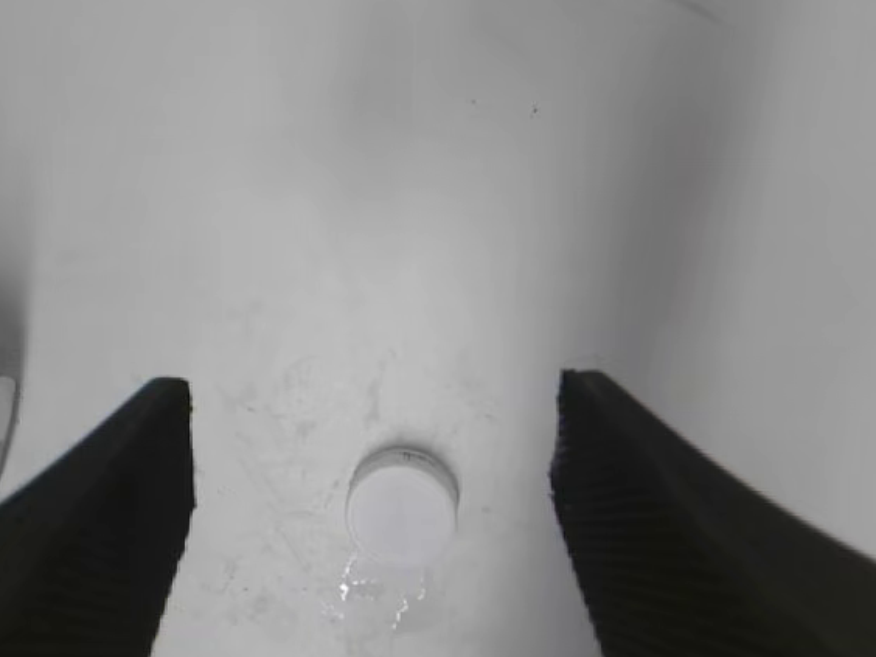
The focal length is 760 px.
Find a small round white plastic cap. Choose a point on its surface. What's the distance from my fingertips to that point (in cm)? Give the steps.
Where the fingertips would meet: at (376, 431), depth: about 12.1 cm
Small round white plastic cap: at (401, 516), depth: about 26.6 cm
Forward = object depth - fingertip depth = 26.6 - 12.1 = 14.5 cm
Right of the fingertips: about 0.7 cm
Down from the fingertips: about 6.0 cm
Straight-line distance = sqrt(forward^2 + right^2 + down^2) = sqrt(14.5^2 + 0.7^2 + 6.0^2) = 15.7 cm
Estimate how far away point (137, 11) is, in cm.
24.1
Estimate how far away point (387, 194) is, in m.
0.249
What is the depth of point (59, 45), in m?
0.246
